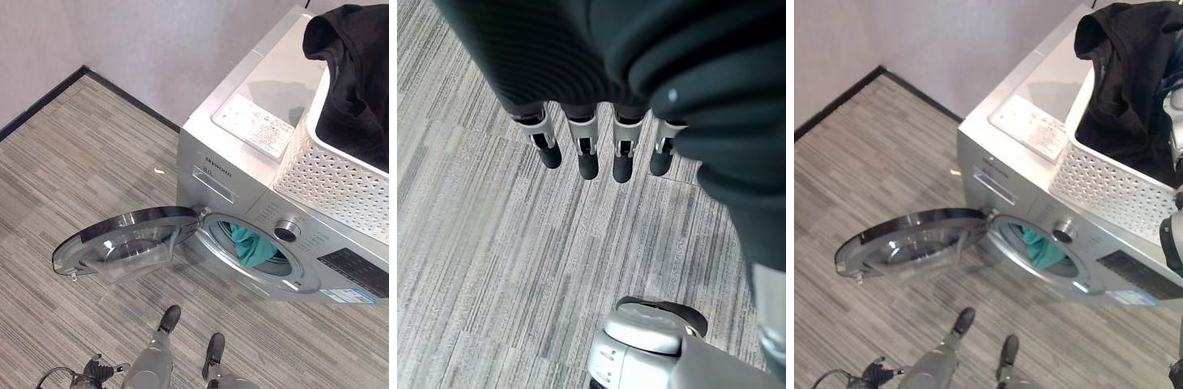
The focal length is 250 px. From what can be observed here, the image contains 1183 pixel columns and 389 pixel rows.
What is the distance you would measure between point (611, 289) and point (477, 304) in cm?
28.6

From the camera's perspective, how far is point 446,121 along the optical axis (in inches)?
27.31

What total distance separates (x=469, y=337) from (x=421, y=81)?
0.664 metres

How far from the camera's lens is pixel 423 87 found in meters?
0.734

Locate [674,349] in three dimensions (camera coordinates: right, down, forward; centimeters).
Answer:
(5.5, 10.2, 15.8)

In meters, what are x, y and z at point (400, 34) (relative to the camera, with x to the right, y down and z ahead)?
(-0.549, -0.461, 0.800)

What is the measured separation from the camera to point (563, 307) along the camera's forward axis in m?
0.526

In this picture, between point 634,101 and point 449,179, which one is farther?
point 449,179

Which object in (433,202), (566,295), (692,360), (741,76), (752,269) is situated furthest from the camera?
(433,202)

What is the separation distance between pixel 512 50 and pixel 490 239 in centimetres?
57.4

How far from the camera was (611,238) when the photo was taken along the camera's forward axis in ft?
1.818

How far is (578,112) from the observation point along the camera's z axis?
0.106 metres

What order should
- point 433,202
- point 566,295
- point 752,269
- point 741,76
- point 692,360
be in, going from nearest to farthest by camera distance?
1. point 741,76
2. point 752,269
3. point 692,360
4. point 566,295
5. point 433,202

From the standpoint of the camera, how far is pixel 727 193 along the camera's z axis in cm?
6.3

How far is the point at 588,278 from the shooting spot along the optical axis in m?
0.536

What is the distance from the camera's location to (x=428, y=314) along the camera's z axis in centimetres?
55.2

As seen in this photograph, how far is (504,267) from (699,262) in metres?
0.421

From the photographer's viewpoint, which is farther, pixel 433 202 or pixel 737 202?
pixel 433 202

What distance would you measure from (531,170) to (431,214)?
0.824ft

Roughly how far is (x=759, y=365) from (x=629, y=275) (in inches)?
11.67

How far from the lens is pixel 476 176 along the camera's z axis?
639 mm

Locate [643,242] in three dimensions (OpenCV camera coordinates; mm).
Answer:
(115, 105, 543)

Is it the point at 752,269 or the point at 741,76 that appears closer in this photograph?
the point at 741,76
